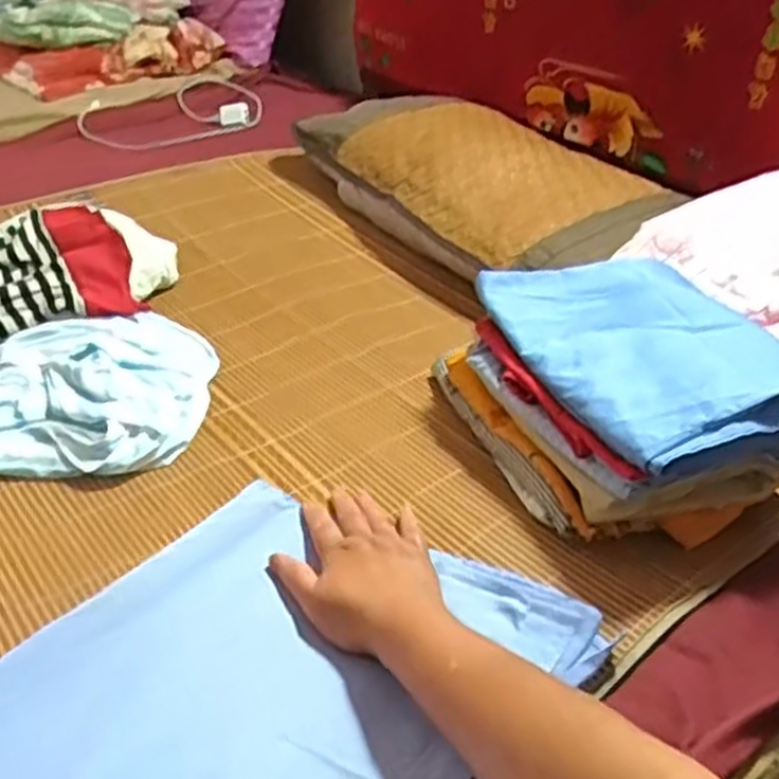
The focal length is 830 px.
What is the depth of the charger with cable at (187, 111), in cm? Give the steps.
Edges: (80, 135), (257, 94)
Real size ~ 32.4 cm
Size in the image = sqrt((257 - 80)**2 + (135 - 94)**2) = 182 px
Distance from the camera = focal length * real size / size in the image = 830 * 32.4 / 182 = 147.8 cm
